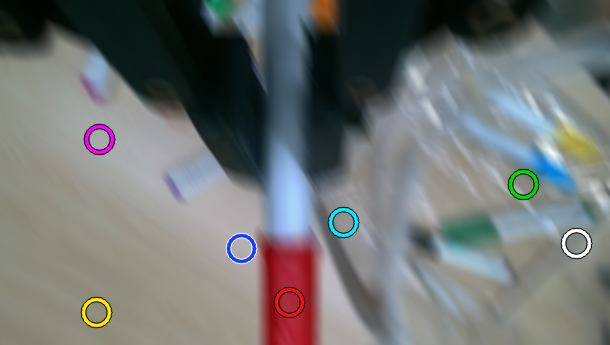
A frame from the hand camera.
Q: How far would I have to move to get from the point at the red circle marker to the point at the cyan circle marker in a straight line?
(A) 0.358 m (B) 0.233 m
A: (B) 0.233 m
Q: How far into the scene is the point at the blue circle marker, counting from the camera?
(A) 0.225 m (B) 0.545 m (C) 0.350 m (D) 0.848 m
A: (C) 0.350 m
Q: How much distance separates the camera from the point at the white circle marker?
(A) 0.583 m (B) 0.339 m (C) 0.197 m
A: (B) 0.339 m
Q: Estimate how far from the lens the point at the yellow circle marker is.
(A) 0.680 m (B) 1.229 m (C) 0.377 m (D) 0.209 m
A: (C) 0.377 m
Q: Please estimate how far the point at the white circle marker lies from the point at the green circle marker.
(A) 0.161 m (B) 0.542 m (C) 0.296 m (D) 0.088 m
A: (D) 0.088 m
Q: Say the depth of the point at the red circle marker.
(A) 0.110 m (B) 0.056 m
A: (A) 0.110 m
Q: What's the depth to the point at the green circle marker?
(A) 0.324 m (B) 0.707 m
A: (A) 0.324 m
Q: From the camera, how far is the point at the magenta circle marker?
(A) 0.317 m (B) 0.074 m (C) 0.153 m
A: (A) 0.317 m
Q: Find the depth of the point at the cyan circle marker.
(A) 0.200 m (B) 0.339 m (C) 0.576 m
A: (B) 0.339 m
